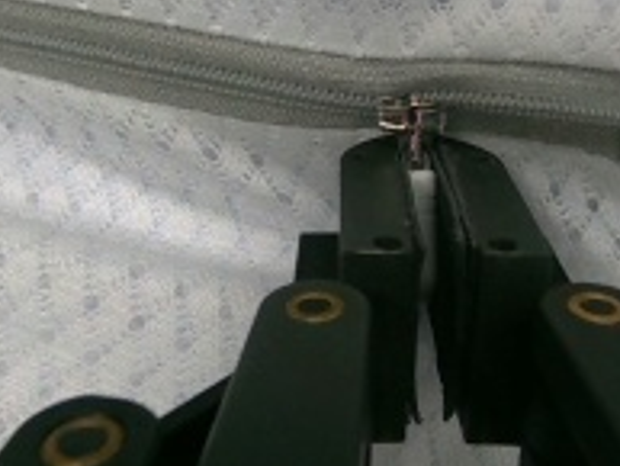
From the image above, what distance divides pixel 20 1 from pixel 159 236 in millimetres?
47

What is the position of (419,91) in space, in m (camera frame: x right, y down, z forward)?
(0.017, -0.022, 0.105)

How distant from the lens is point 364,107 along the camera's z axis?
112mm

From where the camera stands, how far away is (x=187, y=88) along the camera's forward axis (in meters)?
0.119

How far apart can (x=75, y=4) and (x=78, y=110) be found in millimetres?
20

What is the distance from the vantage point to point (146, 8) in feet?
0.373

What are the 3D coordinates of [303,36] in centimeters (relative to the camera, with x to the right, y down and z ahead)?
(-0.1, -3.1, 10.9)

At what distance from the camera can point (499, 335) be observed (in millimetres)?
78

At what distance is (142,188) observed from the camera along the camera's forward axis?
13.1 cm

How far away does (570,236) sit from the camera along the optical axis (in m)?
0.107

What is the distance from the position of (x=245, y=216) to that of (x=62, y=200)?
0.120ft

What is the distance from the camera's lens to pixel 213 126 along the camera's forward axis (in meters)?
0.123

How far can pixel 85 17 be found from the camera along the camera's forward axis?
0.387 feet

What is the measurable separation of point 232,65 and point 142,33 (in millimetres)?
16

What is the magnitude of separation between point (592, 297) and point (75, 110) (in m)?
0.097

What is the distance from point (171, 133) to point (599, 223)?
7.4cm

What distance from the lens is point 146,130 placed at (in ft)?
0.417

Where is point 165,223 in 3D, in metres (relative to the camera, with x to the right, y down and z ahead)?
(-0.026, -0.002, 0.131)
